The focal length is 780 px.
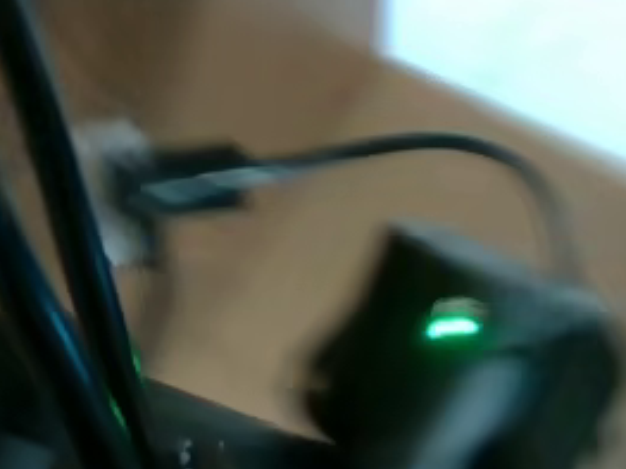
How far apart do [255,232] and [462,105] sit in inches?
11.50

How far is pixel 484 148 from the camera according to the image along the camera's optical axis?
97.8 centimetres

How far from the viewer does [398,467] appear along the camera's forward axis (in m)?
0.197

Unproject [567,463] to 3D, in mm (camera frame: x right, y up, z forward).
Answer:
(57, -53, 198)

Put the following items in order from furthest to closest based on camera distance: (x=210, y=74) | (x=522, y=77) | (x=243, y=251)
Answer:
(x=243, y=251)
(x=522, y=77)
(x=210, y=74)

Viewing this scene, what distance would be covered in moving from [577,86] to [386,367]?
0.681 metres

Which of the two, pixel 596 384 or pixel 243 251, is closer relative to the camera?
pixel 596 384

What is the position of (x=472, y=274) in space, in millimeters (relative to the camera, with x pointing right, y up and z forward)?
(35, -9, 188)

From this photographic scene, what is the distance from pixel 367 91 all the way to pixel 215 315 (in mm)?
336

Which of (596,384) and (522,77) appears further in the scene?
(522,77)

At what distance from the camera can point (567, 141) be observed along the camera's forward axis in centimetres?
93.7

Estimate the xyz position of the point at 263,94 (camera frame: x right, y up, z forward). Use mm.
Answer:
(-47, 127, 706)

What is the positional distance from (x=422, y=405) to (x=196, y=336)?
0.780 meters

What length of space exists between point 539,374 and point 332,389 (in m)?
0.048

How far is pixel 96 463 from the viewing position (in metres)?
0.082

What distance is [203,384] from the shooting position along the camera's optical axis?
3.079ft

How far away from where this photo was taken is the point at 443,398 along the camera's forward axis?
19.3 cm

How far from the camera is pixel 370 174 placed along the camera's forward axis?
0.979 meters

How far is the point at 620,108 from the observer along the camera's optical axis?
80.8 centimetres

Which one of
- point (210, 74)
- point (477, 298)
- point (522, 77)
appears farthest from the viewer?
point (522, 77)

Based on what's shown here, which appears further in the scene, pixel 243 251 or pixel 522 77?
pixel 243 251

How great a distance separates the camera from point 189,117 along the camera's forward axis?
578 mm

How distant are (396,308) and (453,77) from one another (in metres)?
0.784
